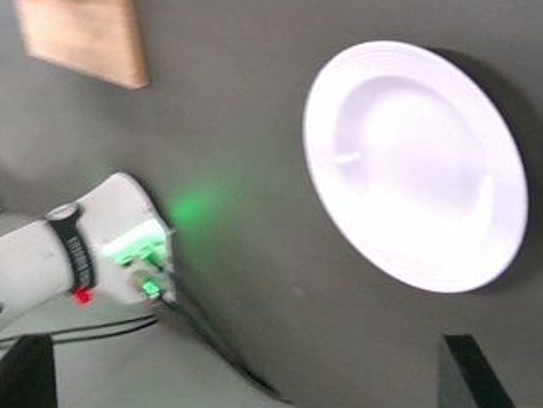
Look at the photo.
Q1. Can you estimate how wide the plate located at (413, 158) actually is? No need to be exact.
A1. It's about 0.22 metres across.

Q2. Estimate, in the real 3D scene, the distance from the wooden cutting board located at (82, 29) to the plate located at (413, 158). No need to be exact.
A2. Straight line: 0.57 metres.

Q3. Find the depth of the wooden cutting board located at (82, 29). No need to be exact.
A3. Somewhere near 0.93 metres.

